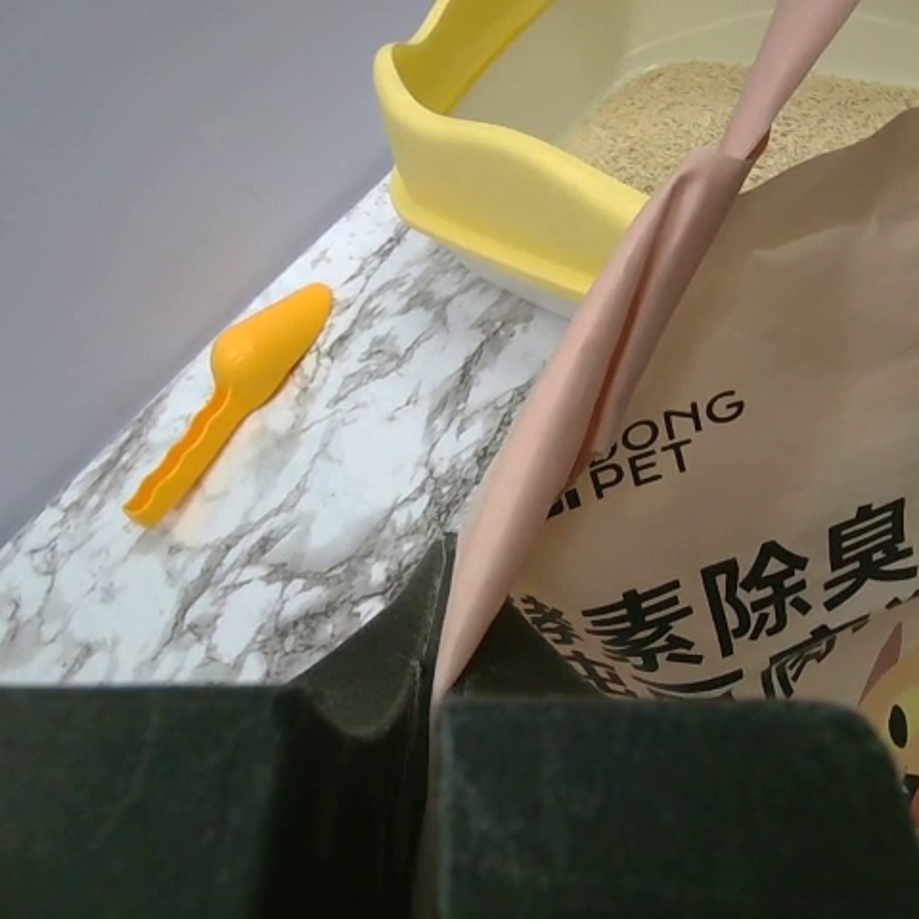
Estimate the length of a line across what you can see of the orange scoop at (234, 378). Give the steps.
Real size ~ 22.4 cm
Endpoints: (124, 510), (313, 284)
Apparent size = sqrt((313 - 124)**2 + (510 - 284)**2) = 295 px
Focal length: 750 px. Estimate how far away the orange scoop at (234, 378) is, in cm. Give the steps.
Depth = focal length * real size / apparent size = 750 * 22.4 / 295 = 56.9 cm
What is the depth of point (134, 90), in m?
0.518
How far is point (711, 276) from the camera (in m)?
0.126
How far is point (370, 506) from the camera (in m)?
0.479
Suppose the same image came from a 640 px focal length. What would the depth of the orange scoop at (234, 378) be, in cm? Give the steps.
Depth = focal length * real size / apparent size = 640 * 22.4 / 295 = 48.6 cm
